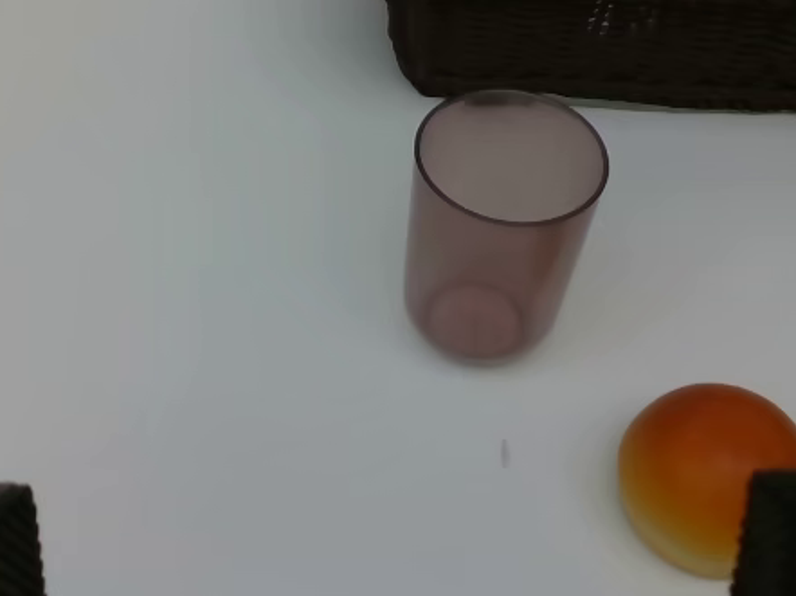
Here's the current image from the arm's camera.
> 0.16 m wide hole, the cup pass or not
Yes
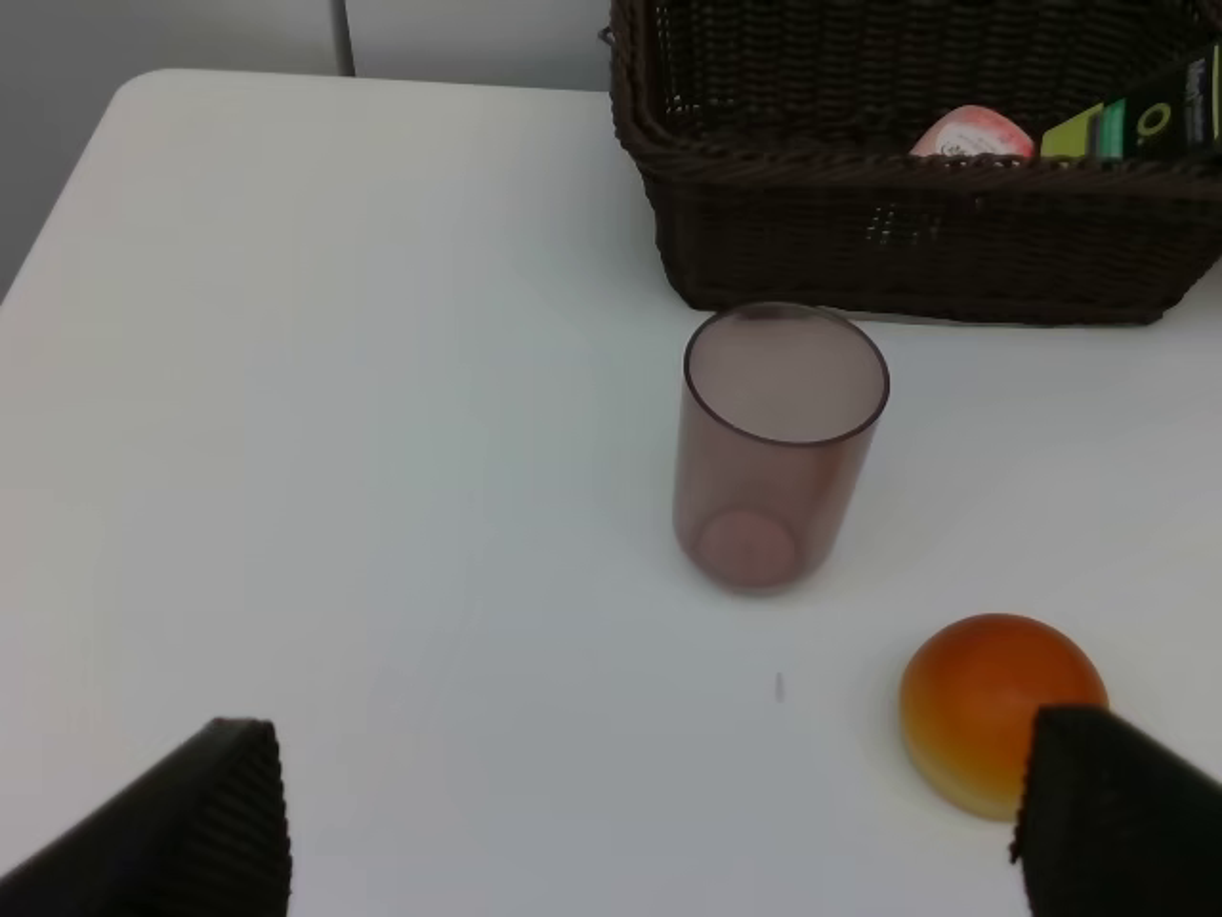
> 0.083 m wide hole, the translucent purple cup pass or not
Yes
